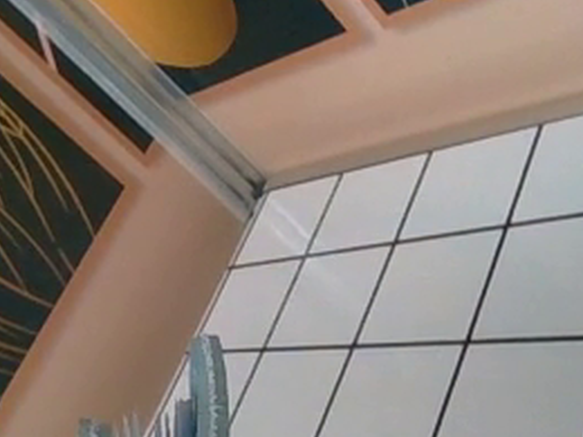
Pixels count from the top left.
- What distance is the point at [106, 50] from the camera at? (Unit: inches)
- 35.0 inches
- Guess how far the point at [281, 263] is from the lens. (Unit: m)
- 0.834 metres
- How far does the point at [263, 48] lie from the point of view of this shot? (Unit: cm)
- 83.9 centimetres
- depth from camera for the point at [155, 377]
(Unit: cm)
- 89.4 centimetres
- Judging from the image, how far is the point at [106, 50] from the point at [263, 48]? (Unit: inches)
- 6.5 inches
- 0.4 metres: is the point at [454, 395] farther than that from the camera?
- yes
